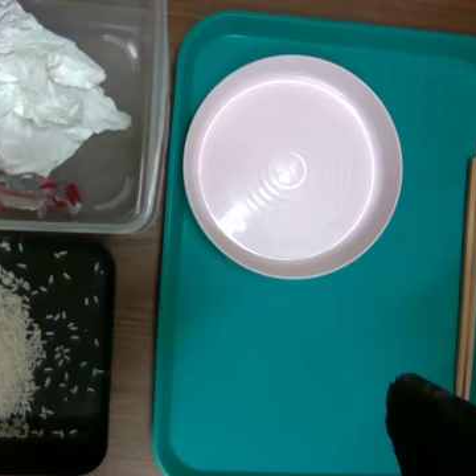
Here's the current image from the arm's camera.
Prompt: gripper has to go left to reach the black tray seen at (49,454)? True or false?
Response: true

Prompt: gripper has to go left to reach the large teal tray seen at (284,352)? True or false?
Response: false

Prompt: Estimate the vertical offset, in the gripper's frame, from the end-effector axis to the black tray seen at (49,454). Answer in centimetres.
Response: down by 25.4cm

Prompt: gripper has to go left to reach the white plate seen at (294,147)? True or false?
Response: false

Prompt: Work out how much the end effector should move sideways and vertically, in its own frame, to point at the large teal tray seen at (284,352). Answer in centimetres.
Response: right by 8.9cm, down by 18.6cm

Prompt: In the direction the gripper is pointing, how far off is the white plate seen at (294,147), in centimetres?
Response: about 30.4cm

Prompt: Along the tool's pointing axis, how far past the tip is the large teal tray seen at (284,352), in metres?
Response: about 0.229m

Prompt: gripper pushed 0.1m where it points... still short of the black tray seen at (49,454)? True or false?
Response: true

